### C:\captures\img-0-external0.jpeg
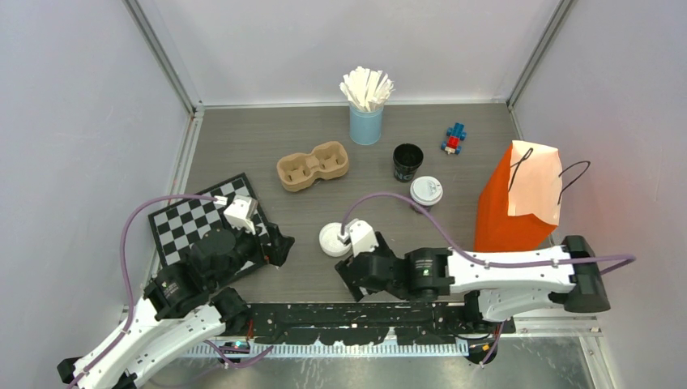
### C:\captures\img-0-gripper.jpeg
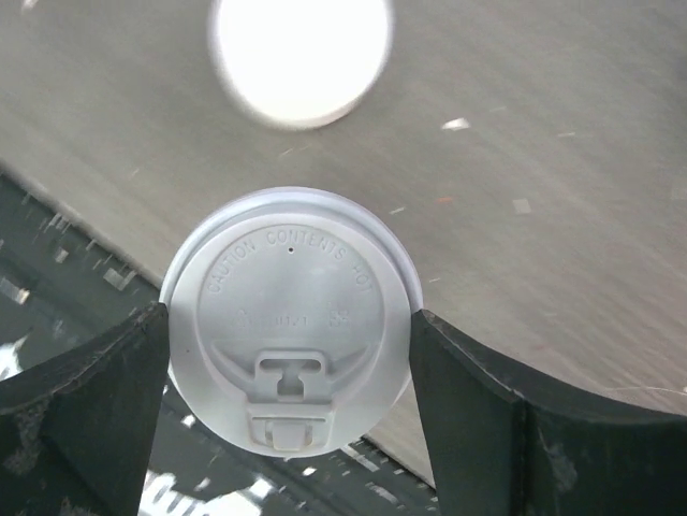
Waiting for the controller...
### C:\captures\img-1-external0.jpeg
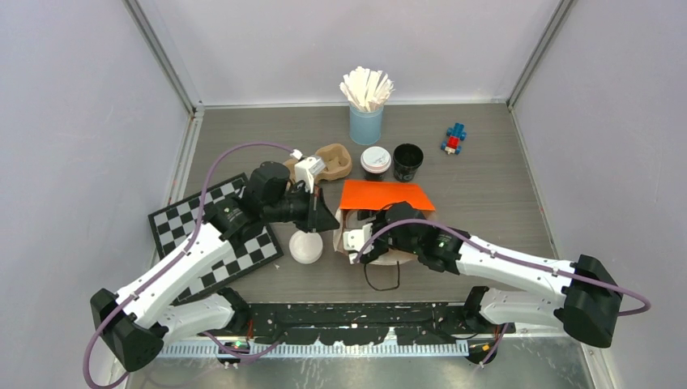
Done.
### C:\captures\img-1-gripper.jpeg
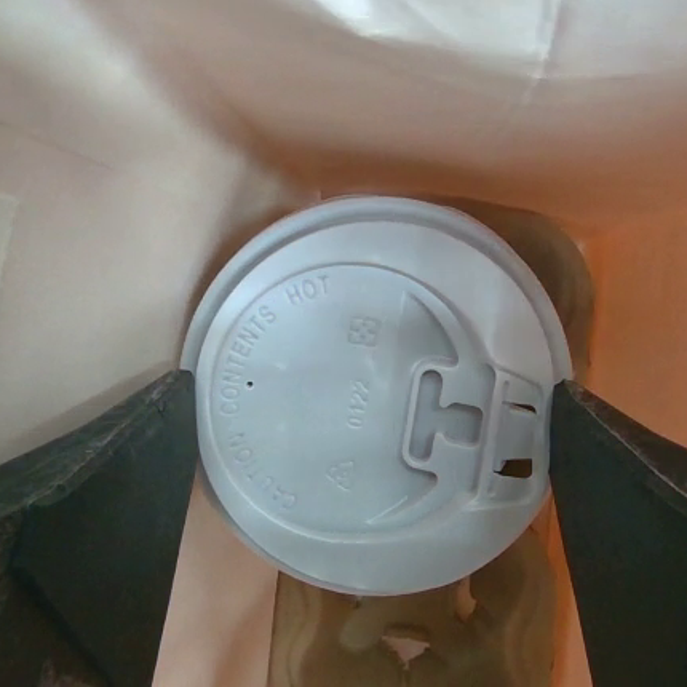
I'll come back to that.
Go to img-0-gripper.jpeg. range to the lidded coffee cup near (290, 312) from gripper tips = 0.3 in.
